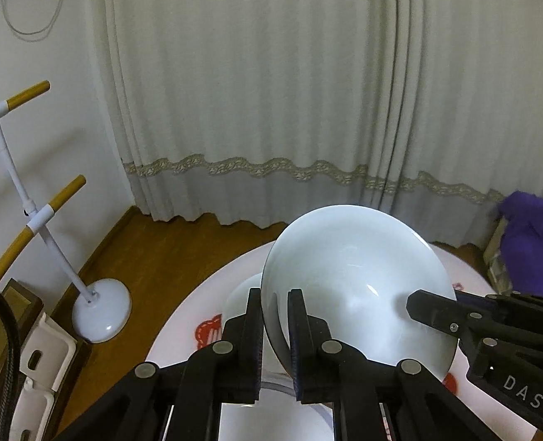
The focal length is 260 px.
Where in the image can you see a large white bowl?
[356, 286]

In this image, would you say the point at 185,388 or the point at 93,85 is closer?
the point at 185,388

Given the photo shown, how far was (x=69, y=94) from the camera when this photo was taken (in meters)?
1.03

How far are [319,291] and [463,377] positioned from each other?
1.067ft

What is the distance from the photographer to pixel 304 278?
6.22 inches

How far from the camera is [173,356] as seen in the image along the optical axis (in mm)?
307

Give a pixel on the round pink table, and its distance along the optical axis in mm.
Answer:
(190,315), 363 mm

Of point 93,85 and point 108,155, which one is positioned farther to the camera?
point 108,155

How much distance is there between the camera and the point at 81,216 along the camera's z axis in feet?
4.37

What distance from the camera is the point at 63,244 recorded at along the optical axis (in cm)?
119.6

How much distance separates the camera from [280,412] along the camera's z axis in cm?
25.2

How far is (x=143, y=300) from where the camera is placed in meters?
1.30

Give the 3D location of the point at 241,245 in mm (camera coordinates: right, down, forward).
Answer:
(-184, 157, 1630)

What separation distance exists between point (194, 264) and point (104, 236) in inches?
28.49

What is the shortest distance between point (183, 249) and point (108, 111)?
106.2 cm

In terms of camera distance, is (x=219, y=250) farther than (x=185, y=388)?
Yes

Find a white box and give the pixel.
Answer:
[44,356]

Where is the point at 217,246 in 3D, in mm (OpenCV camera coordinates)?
(-341, 161, 1635)

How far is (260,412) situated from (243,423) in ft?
0.08

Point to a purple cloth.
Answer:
(534, 249)

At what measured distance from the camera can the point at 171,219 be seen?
184.2cm
